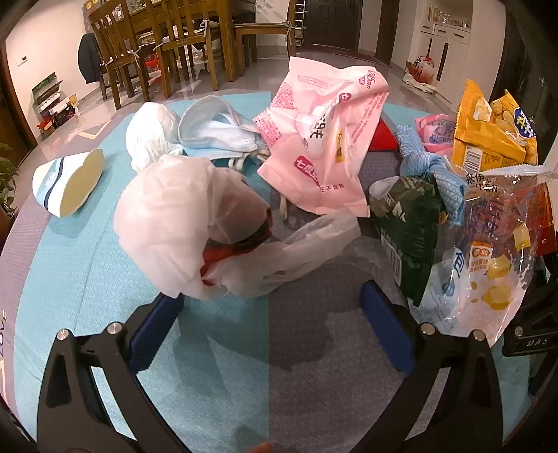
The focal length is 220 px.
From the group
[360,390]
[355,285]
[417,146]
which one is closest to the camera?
[360,390]

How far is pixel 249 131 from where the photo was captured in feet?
0.500

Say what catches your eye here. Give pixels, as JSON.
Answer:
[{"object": "green packet", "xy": [408, 227]}, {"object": "clear bread bag", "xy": [488, 251]}, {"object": "crumpled white plastic bag", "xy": [174, 227]}, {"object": "paper cup", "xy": [66, 181]}, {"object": "pink wrapper", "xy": [324, 139]}]

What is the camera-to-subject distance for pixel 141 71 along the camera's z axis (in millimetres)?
1011

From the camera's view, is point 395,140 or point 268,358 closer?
point 268,358

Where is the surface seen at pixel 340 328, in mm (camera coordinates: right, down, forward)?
(39, 59, 108)

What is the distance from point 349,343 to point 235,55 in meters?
1.713

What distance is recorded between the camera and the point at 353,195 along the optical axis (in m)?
0.141

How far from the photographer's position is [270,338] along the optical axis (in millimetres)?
106

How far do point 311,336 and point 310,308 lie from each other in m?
0.017

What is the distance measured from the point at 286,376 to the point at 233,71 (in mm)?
1673

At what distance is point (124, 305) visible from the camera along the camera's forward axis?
0.114 m

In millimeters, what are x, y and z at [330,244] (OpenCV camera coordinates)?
(30, 10, 106)

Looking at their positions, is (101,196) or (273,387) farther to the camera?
(101,196)

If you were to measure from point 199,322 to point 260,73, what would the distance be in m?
1.827

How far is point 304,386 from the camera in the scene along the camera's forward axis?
0.089m

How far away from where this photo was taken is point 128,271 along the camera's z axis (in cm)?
12.8

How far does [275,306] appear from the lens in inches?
4.60
